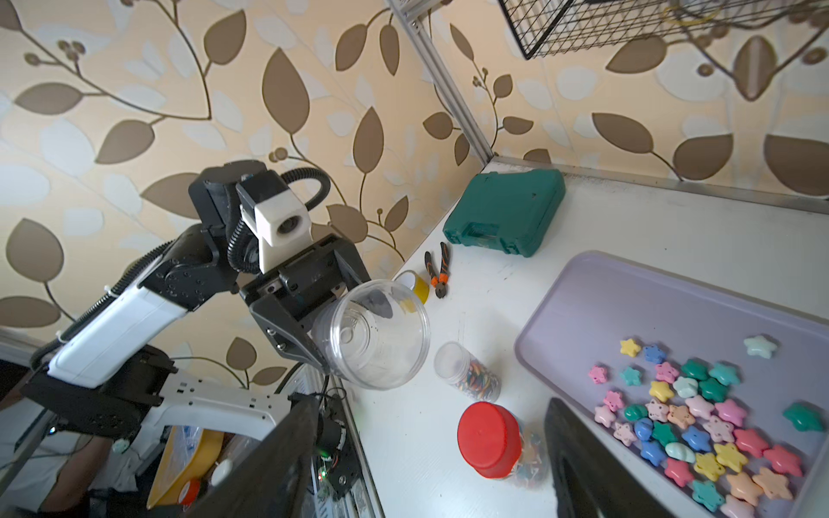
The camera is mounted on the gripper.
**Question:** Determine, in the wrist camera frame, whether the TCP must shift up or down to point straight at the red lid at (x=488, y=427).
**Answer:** Down.

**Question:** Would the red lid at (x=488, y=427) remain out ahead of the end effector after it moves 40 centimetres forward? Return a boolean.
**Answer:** False

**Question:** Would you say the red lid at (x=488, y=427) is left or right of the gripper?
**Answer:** Right.

